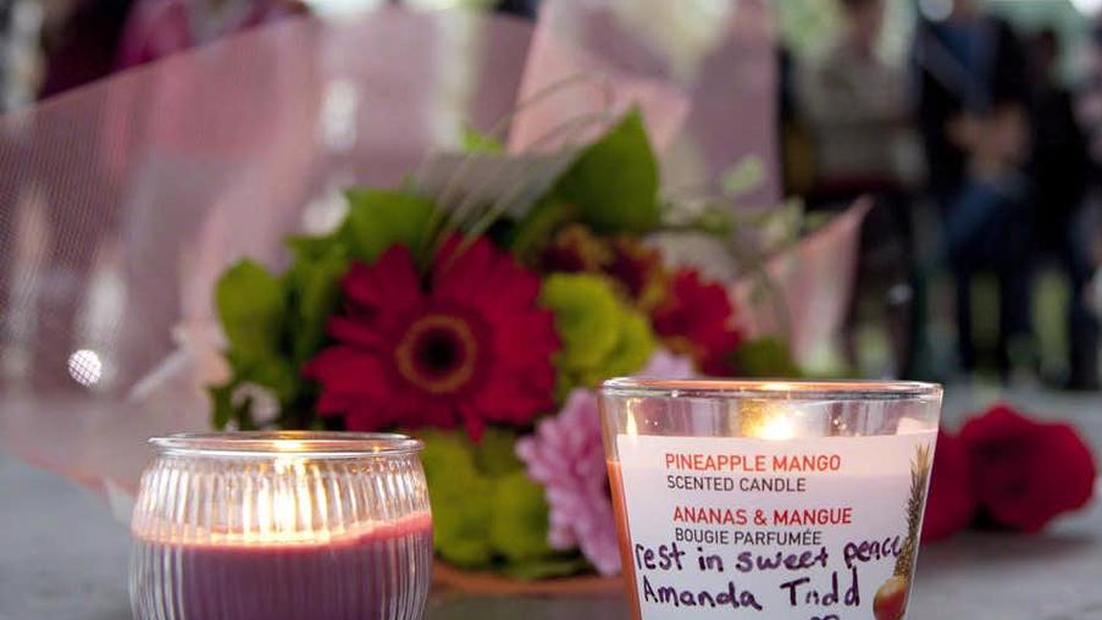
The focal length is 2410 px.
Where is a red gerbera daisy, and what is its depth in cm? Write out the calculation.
Position in the image: (438, 343)
Opposite edges: (305, 366), (553, 327)
Apparent span = √((553 − 305)² + (366 − 327)²) = 251 px
Actual span ≈ 8.7 cm
Depth = focal length × actual span ÷ apparent span = 2410 × 8.7 ÷ 251 = 83.5 cm
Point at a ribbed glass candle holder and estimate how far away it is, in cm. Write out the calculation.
Position in the image: (281, 566)
Opposite edges: (134, 608), (428, 521)
Apparent span = √((428 − 134)² + (608 − 521)²) = 307 px
Actual span ≈ 8.4 cm
Depth = focal length × actual span ÷ apparent span = 2410 × 8.4 ÷ 307 = 65.9 cm
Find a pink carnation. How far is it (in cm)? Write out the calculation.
Position in the image: (585, 469)
Opposite edges: (559, 549), (659, 349)
Apparent span = √((659 − 559)² + (549 − 349)²) = 224 px
Actual span ≈ 7.8 cm
Depth = focal length × actual span ÷ apparent span = 2410 × 7.8 ÷ 224 = 83.9 cm
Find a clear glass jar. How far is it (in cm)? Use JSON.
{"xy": [769, 538], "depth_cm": 65.1}
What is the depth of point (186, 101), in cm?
91.7
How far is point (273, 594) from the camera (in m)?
0.655
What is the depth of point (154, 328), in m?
0.904
